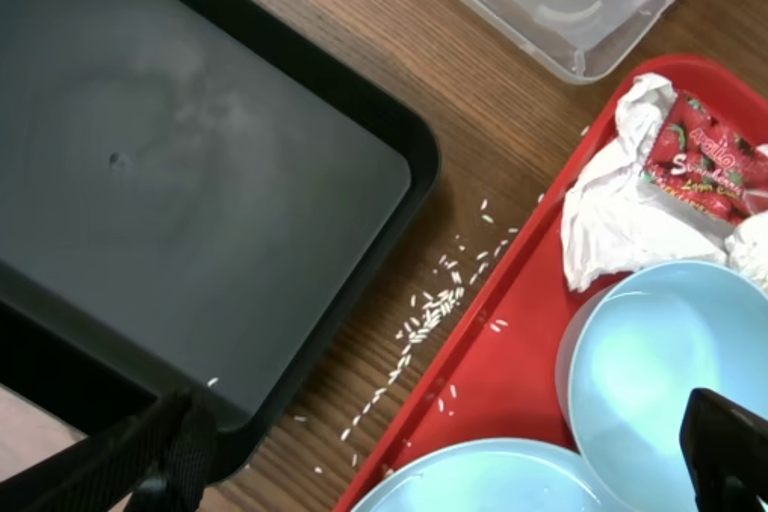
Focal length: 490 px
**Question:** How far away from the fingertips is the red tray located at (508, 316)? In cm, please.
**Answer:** Roughly 16.9 centimeters

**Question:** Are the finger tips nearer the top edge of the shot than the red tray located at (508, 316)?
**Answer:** No

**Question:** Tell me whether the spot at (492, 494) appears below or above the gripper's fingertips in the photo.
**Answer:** Below

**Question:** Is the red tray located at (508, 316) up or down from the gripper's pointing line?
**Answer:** Down

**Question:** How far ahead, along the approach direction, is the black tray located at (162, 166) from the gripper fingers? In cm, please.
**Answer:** Roughly 16.0 centimeters

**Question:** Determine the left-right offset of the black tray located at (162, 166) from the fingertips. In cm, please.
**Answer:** Left: 14.0 centimeters

